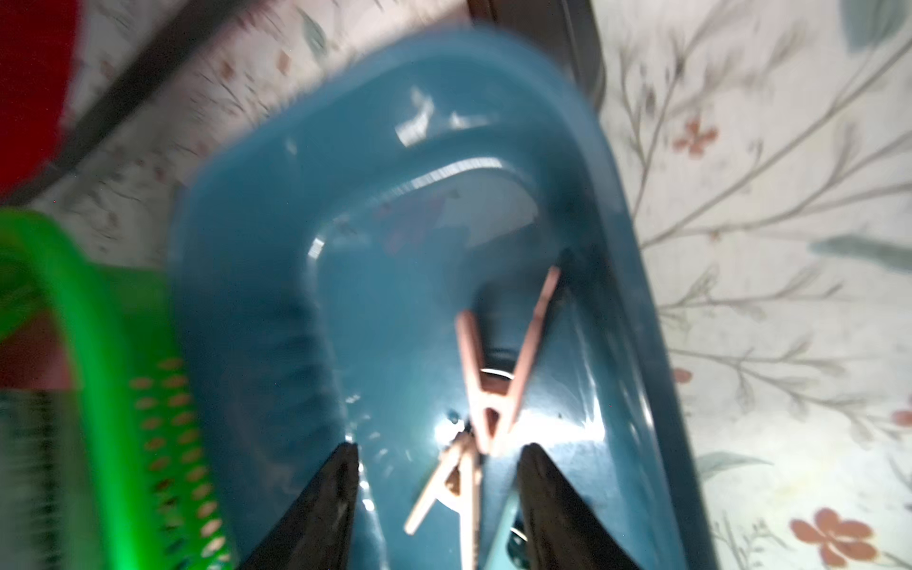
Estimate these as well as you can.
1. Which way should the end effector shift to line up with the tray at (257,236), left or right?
left
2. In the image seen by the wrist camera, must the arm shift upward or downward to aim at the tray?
up
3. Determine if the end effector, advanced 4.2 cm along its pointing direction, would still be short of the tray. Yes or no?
Yes
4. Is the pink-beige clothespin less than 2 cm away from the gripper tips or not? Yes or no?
No
